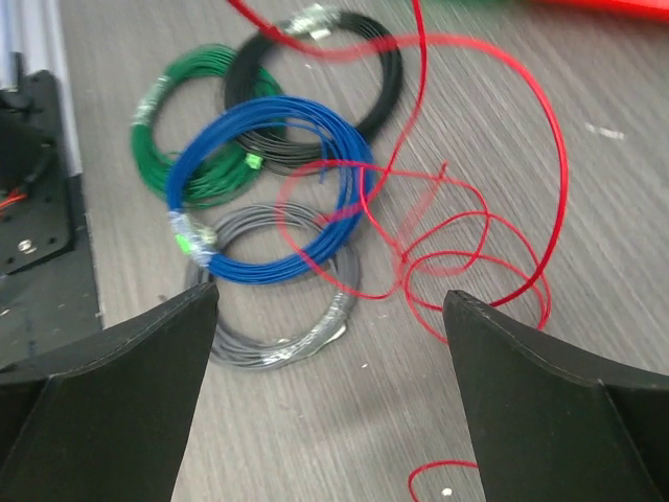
(1) State whether the grey coil seen at (235, 349) appears to the right or left of the fingertips in the image.
Solution: left
(2) Pretend the robot grabs the grey coil seen at (235, 349) and brings it to the blue coil seen at (342, 143). Does the gripper carry it left or right in the frame?
Solution: right
(3) Image-space vertical direction of the blue coil seen at (342, 143) relative to the grey coil seen at (235, 349): up or down?
Solution: up
